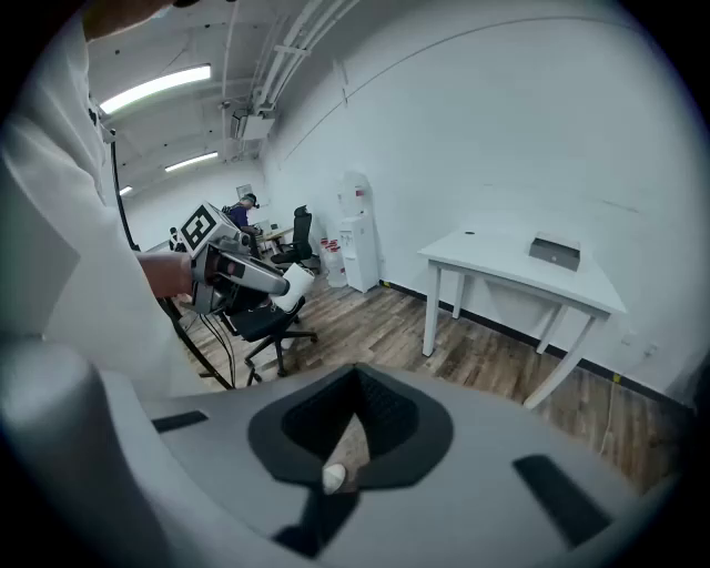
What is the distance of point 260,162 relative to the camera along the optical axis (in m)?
3.008

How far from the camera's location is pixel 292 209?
266.5 centimetres

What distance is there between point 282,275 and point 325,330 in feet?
3.949

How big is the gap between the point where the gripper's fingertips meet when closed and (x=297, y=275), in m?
0.153

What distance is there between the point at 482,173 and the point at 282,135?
2.720 metres

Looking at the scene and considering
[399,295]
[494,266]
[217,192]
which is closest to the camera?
[494,266]

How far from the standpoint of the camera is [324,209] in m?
1.958

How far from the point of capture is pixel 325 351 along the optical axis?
1.165 meters

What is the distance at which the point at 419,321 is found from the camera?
1.238m

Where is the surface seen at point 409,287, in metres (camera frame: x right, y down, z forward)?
(0.493, 0.050, 1.498)

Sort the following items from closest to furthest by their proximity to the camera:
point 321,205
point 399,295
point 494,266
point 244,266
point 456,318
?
point 244,266, point 494,266, point 456,318, point 399,295, point 321,205

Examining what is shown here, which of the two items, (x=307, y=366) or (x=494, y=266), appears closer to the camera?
(x=494, y=266)

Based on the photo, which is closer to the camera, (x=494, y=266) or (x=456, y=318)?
(x=494, y=266)

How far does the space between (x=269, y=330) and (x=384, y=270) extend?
1167mm

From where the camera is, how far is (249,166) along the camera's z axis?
9.650ft

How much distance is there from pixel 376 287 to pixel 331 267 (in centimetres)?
52.5

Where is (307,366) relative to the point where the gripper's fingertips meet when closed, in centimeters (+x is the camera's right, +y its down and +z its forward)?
(-32.7, 53.0, 96.1)

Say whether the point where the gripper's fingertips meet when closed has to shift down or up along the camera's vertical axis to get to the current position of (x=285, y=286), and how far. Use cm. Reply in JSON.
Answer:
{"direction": "up", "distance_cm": 4.7}

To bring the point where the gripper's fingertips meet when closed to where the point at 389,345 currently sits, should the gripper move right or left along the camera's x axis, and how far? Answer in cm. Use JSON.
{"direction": "right", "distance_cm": 24.2}

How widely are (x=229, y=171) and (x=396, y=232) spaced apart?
394.2cm

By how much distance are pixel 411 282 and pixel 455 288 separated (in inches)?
16.24

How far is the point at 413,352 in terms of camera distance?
1.030 m

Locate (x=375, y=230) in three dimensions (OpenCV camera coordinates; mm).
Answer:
(179, -485, 1512)

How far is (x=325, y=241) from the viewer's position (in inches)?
71.52

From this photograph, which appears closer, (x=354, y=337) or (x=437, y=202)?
(x=437, y=202)

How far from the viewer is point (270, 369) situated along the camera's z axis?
41.56 inches

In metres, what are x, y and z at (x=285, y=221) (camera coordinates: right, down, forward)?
(-1.421, -1.234, 3.133)
